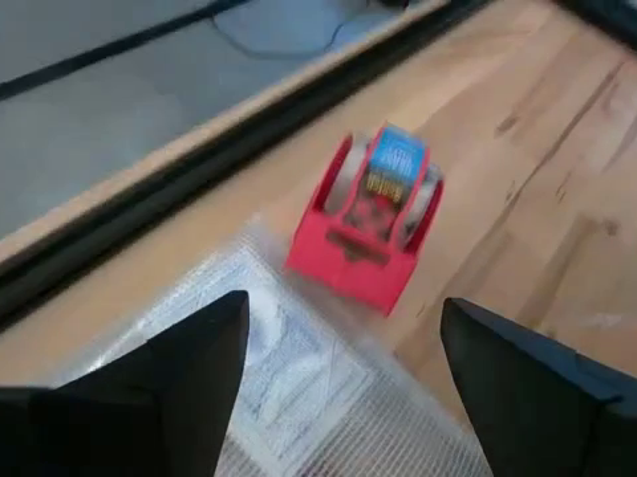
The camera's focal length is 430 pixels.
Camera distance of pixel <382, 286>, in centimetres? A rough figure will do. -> 20
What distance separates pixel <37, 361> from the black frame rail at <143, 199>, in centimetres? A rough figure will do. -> 9
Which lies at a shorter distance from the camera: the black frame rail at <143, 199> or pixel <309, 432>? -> pixel <309, 432>
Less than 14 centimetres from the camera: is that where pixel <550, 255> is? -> No.
